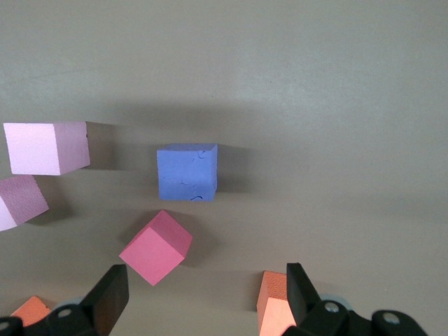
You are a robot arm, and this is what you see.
Input: Distance of the purple block located at (22,201) relative to the pink block located at (159,248)? Reply in plain English.
Output: They're about 19.4 cm apart.
Input: Is the pink block located at (159,248)'s width under 12 cm?
Output: yes
Input: The purple block located at (22,201) or the purple-blue block located at (187,166): which one is nearer the camera? Reply in plain English.
Output: The purple-blue block is closer.
